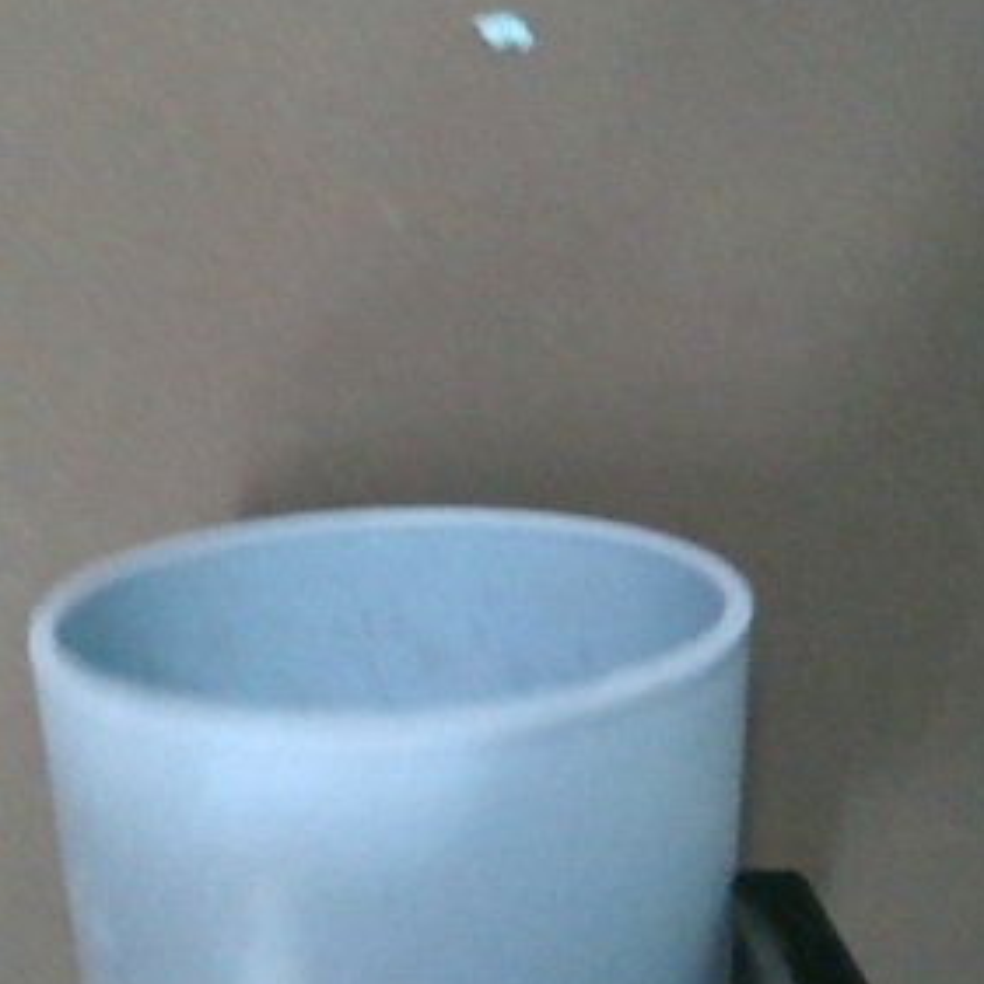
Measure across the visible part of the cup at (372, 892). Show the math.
Actual size ≈ 6.9 cm
Opposite edges: (68, 892), (726, 892)
Size in the image = 726 − 68 = 658 px
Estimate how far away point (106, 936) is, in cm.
13.6
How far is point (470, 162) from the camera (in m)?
0.19
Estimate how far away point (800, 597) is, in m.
0.19
